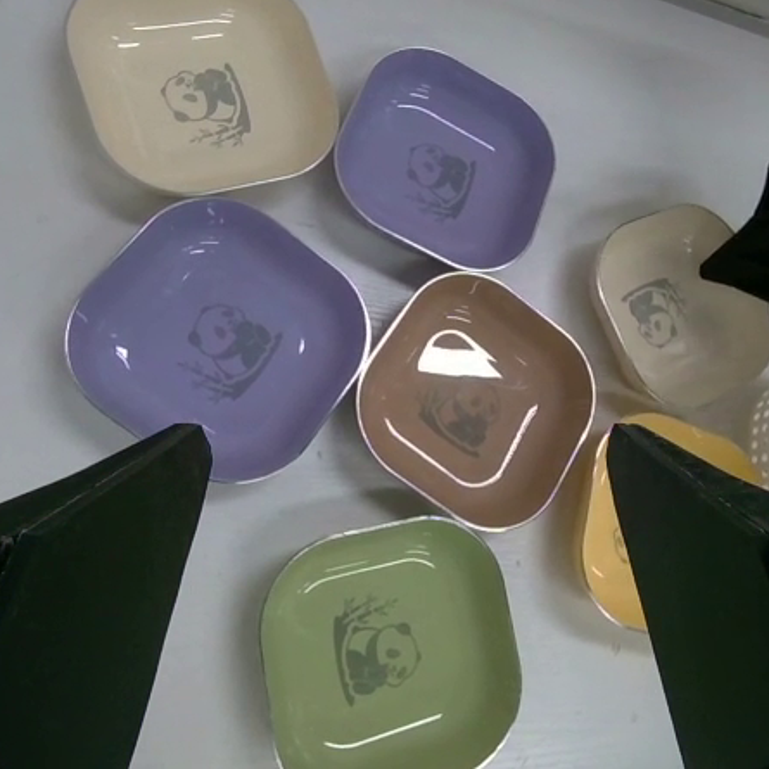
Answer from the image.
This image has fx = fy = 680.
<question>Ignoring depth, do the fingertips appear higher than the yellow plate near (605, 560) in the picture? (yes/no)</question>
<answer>yes</answer>
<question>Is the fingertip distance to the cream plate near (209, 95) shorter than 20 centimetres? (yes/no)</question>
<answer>no</answer>
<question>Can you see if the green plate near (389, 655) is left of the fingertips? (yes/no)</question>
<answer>yes</answer>
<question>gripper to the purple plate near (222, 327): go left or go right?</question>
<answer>left</answer>
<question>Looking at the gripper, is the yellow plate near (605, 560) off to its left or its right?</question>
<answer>right</answer>
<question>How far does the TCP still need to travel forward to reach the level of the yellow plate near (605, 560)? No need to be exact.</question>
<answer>10 centimetres</answer>
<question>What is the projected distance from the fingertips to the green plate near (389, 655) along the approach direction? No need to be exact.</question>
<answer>4 centimetres</answer>
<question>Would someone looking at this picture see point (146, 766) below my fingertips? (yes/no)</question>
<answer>yes</answer>
